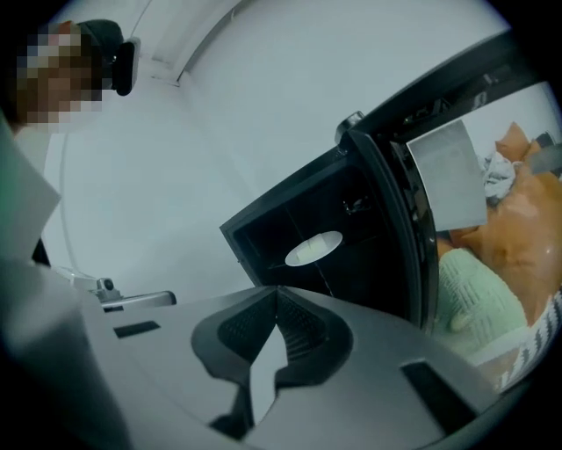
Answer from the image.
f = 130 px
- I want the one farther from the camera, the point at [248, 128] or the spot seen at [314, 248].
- the point at [248, 128]
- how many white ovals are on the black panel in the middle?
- just one
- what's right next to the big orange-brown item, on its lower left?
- A pale green fabric-looking item is next to it.
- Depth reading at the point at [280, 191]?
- ~24.7cm
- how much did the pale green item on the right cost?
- Can't tell, a photo doesn't show what it cost.
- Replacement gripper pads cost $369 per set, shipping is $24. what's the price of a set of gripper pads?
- $369 per set
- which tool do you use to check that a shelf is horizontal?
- a spirit level
